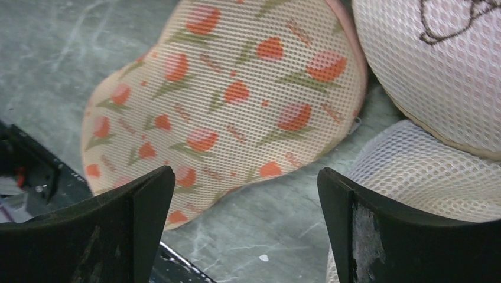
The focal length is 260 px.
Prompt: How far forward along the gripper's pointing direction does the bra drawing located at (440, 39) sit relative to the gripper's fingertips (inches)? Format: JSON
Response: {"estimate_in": 1.6}

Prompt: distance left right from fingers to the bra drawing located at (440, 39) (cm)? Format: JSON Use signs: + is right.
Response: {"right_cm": 10.0}

